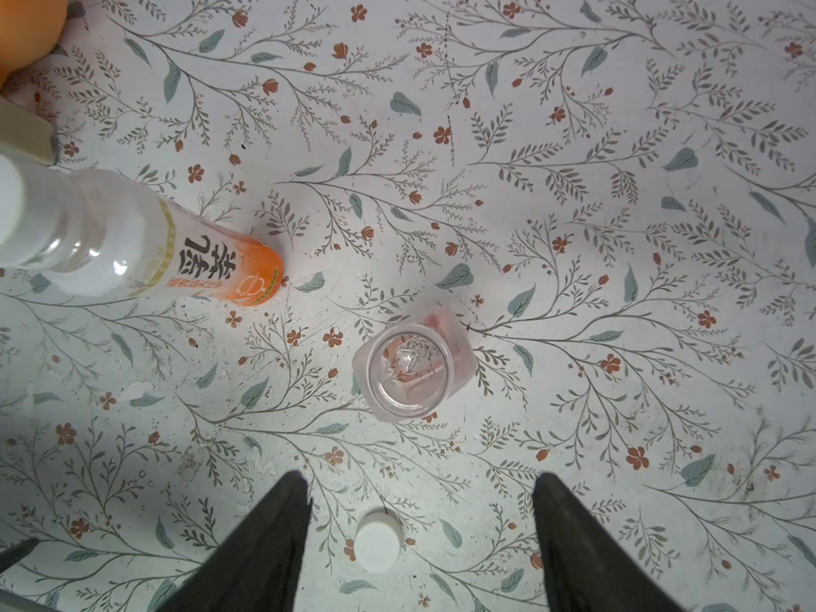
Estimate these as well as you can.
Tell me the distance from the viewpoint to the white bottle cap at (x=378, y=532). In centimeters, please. The camera is separated from the white bottle cap at (x=378, y=532) by 28.5 centimeters.
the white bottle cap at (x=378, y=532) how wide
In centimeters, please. The white bottle cap at (x=378, y=532) is approximately 3.9 centimeters in width.
